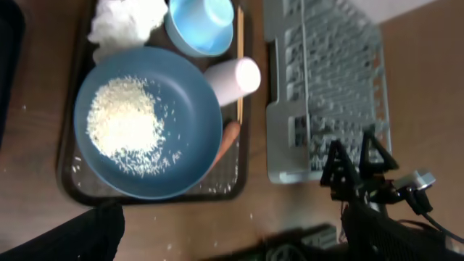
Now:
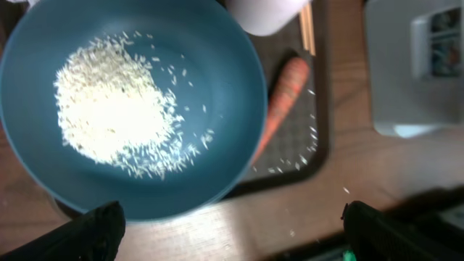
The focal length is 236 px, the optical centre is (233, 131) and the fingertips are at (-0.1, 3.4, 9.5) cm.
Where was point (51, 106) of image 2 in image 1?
[87, 106]
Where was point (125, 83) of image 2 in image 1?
[140, 106]
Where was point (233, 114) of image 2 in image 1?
[196, 145]
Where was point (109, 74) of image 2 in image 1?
[133, 98]
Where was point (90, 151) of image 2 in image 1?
[100, 143]
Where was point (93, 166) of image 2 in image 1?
[98, 155]
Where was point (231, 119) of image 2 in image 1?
[194, 148]
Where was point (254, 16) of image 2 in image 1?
[218, 93]
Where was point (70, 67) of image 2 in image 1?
[109, 86]
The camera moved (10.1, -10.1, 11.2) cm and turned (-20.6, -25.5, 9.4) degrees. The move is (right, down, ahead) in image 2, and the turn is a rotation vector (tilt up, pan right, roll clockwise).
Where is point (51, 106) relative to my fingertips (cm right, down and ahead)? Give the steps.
In image 1: (87, 106)
Lens distortion: small
With the camera's turn undone = (87, 106) rotated by (20.6, 25.5, -9.4) degrees = (193, 39)
Parallax in x = 193 - 51 = 142 px
Pixels from centre = 193 - 233 = -40 px
Depth = (focal length * move right - pixels from centre * move ahead) / parallax = (236 * 10.1 - (-40) * 11.2) / 142 = (2383.6 - (-448)) / 142 = 2831.6 / 142 = 19.9 cm
Right of the camera ~ -15.5 cm
Down from the camera ~ -2.1 cm
From the fingertips = (right, down, depth) - fingertips = (-15.5, -2.1, 19.9) - (-0.1, 3.4, 9.5) = (-15.4, -5.5, 10.4) cm
Between the fingers? no
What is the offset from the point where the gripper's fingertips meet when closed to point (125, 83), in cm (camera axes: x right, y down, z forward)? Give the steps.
In image 1: (140, 106)
Lens distortion: small
With the camera's turn undone = (140, 106) rotated by (20.6, 25.5, -9.4) degrees = (237, 25)
Parallax in x = 237 - 125 = 112 px
Pixels from centre = 237 - 233 = 4 px
Depth = (focal length * move right - pixels from centre * move ahead) / parallax = (236 * 10.1 - 4 * 11.2) / 112 = (2383.6 - 44.8) / 112 = 2338.8 / 112 = 20.9 cm
Right of the camera = (x - centre x) * depth / focal length = (125 - 233) * 20.9 / 236 = -9.6 cm
Down from the camera = (y - centre y) * depth / focal length = (83 - 131) * 20.9 / 236 = -4.3 cm
From the fingertips = (right, down, depth) - fingertips = (-9.6, -4.3, 20.9) - (-0.1, 3.4, 9.5) = (-9.5, -7.7, 11.4) cm
Between the fingers? no
